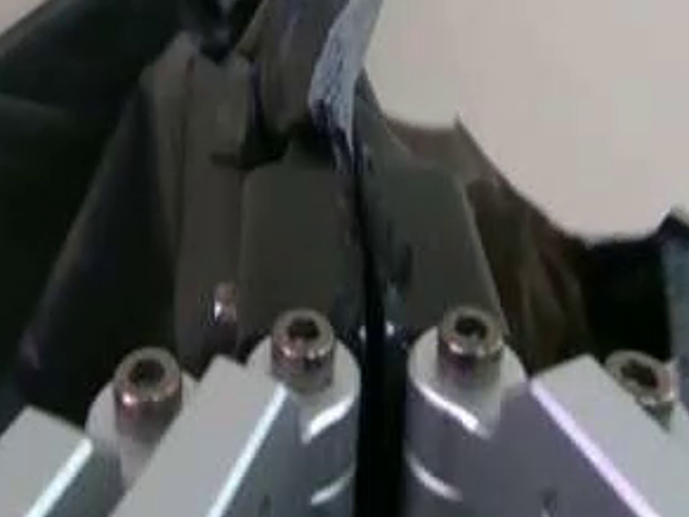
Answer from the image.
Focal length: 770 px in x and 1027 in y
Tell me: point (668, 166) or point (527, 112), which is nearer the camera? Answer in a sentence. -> Between point (668, 166) and point (527, 112), the one that comes first in depth is point (527, 112).
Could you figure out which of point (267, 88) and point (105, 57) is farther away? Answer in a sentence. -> In this photo, of point (267, 88) and point (105, 57), the more distant one is point (105, 57).
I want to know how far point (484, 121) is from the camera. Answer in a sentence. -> The estimated depth of point (484, 121) from the camera is 23.2 inches.
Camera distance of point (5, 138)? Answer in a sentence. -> Point (5, 138) sits 16.1 inches from the camera.
